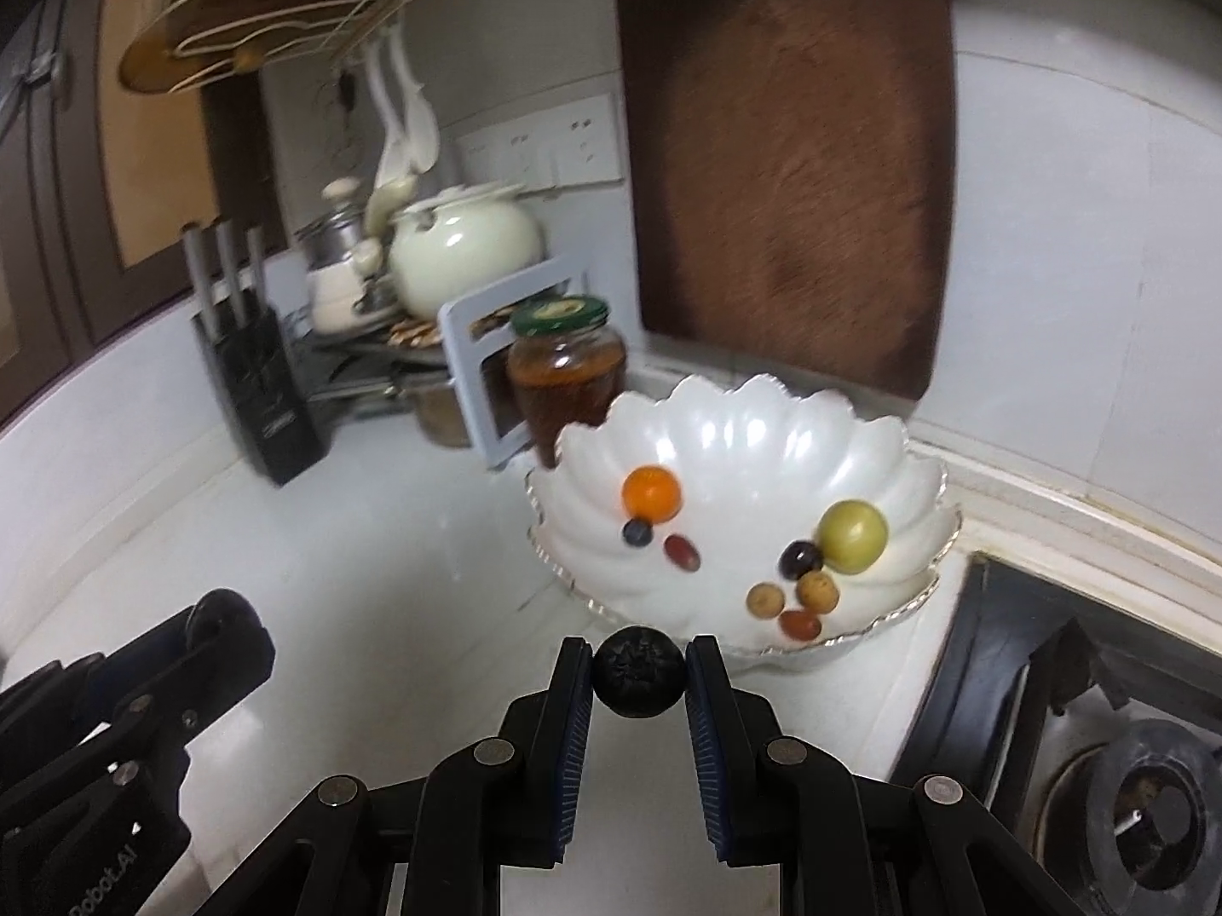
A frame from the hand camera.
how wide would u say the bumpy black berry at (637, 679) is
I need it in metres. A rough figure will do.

0.02 m.

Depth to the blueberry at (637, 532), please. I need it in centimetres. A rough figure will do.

37 cm.

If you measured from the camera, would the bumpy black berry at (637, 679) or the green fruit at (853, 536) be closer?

The bumpy black berry.

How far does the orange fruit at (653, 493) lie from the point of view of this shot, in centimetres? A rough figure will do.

38 cm.

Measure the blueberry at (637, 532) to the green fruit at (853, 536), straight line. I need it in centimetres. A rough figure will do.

15 cm.

